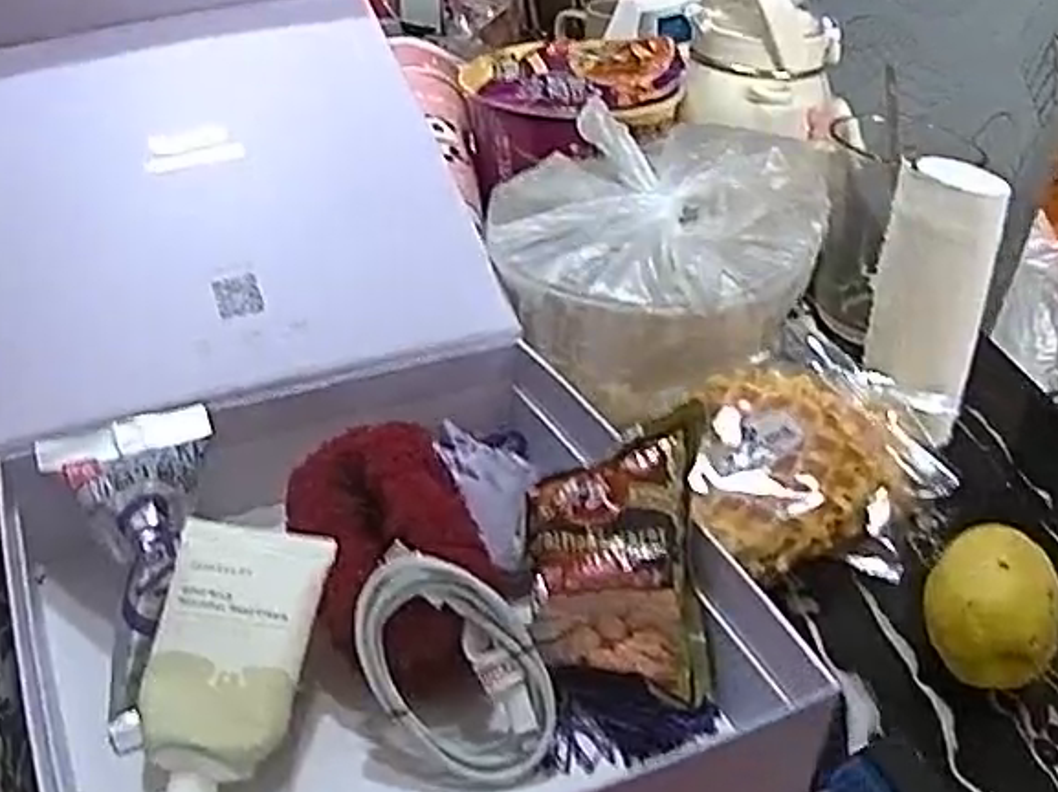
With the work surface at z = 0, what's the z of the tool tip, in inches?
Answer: The drop is 7.5 inches.
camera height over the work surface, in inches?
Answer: The camera is at 11.6 inches.
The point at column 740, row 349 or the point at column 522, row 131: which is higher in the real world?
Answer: It's the point at column 522, row 131.
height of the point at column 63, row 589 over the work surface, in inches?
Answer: Its height is 0.0 inches.
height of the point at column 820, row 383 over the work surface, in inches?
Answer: It's 2.0 inches up.
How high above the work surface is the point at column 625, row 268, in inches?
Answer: Its height is 3.6 inches.
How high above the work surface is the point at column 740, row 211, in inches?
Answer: Its height is 4.0 inches.
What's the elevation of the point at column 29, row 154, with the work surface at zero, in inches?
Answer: Its height is 5.1 inches.
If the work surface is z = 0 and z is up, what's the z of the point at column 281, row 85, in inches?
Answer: It's 5.4 inches up.
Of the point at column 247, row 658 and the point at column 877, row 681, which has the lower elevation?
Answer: It's the point at column 877, row 681.
